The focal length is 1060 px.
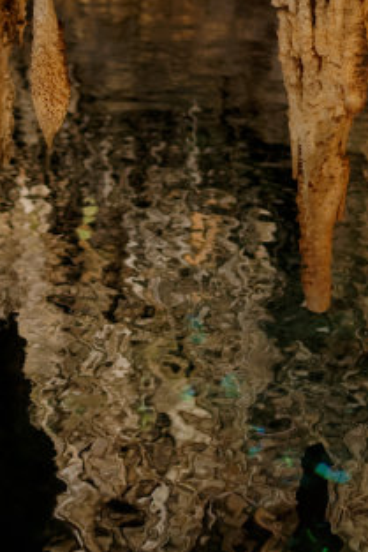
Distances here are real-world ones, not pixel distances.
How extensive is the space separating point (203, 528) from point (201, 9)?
27.3 feet

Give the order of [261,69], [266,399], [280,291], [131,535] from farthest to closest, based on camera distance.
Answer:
[261,69], [280,291], [266,399], [131,535]

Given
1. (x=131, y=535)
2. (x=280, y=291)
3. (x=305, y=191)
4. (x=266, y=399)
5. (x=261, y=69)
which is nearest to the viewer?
(x=305, y=191)

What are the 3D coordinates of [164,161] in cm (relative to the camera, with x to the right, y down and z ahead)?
(-12, -71, 656)

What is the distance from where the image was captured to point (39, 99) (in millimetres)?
2811

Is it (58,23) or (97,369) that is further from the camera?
(97,369)

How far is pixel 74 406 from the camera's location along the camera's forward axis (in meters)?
4.02

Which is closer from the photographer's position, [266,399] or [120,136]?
[266,399]

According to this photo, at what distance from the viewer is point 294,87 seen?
102 inches

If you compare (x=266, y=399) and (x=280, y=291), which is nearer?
(x=266, y=399)

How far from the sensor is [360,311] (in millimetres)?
4748

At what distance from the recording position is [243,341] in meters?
4.49

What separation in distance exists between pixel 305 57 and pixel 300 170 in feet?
0.98

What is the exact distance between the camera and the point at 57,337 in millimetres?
4523

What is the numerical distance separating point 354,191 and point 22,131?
7.88 feet

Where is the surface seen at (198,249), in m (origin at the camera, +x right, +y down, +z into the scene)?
(0.07, -0.13, 5.33)

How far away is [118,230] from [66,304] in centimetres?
88

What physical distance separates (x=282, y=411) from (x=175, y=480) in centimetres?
59

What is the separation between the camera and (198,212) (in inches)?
229

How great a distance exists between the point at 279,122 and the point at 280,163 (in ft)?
2.80

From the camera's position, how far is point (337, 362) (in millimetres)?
4356

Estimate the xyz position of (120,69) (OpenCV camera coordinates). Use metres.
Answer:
(-0.52, -1.70, 8.65)

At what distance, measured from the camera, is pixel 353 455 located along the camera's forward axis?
3.78m
